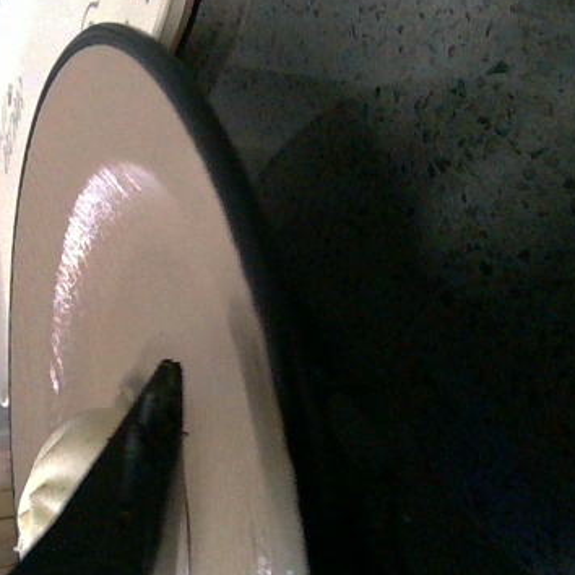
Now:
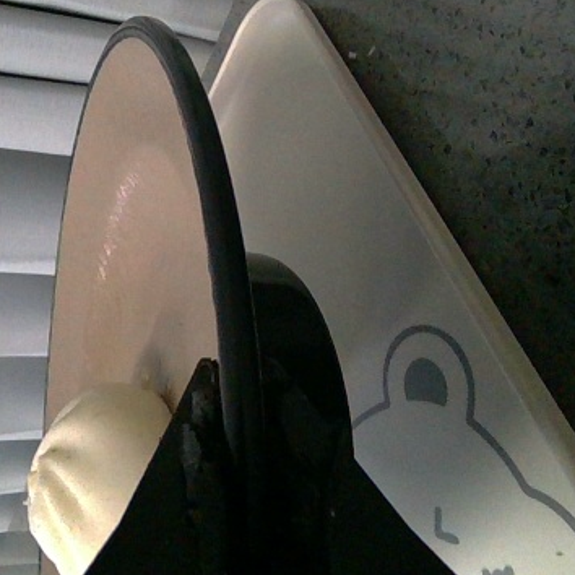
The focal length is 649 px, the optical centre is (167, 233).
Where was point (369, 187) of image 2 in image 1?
out of view
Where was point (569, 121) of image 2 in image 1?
out of view
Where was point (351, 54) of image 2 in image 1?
out of view
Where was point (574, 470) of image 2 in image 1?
out of view
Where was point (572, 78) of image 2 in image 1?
out of view
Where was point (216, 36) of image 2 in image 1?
out of view
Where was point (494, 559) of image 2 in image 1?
out of view
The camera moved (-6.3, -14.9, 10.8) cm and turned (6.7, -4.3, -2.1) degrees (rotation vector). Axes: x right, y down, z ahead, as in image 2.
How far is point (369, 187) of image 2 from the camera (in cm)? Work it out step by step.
Same point in image 1: out of view, so can't triangulate
Depth by eye ≈ 21.2 cm
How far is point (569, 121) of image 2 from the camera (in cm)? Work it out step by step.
Same point in image 1: out of view, so can't triangulate
Depth by eye ≈ 15.1 cm
